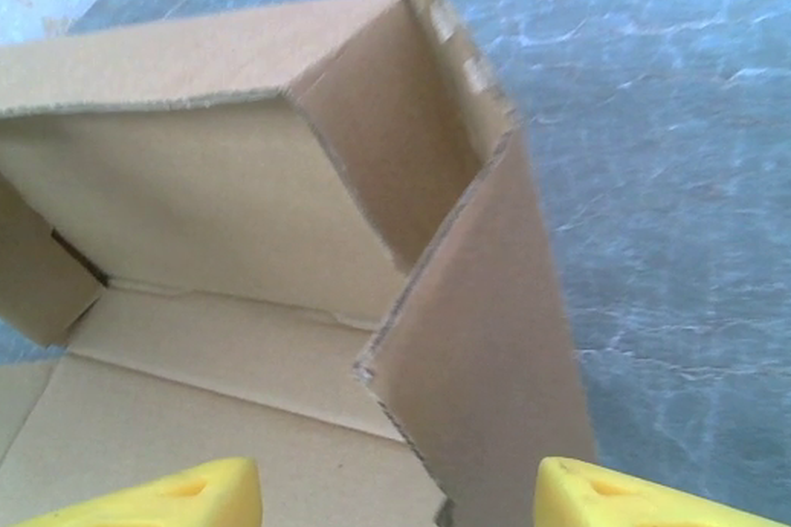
Q1. For this frame, decide whether the end effector is aligned with the cardboard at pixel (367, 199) to within 19mm.
A1. No

Q2. What distance separates the cardboard from the camera? A rough figure will do.
A2. About 128mm

